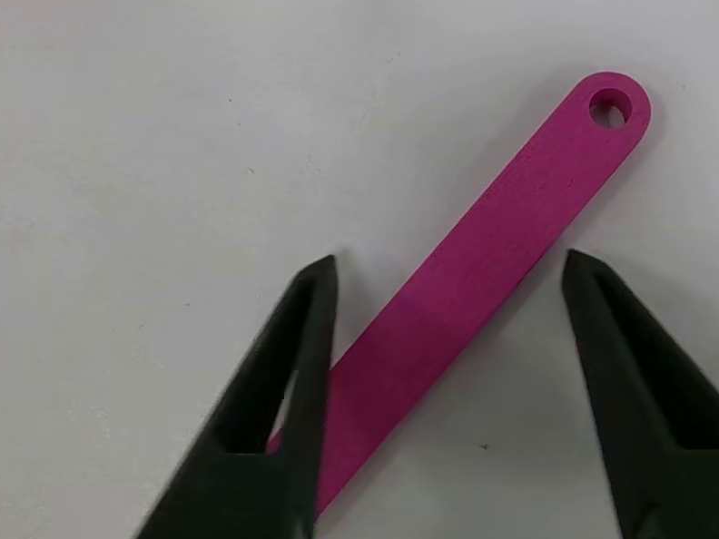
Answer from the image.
Okay, pixel (73,79) versus pixel (490,513): which one's closer to the camera? Tell me briefly. pixel (490,513)
So how far away from us is the magenta strip at pixel (491,254) in this picture? Tell me briefly. Depth: 4.8in.
For pixel (406,298) and pixel (264,97), which is farther from the camera? Tell me briefly. Pixel (264,97), by depth.
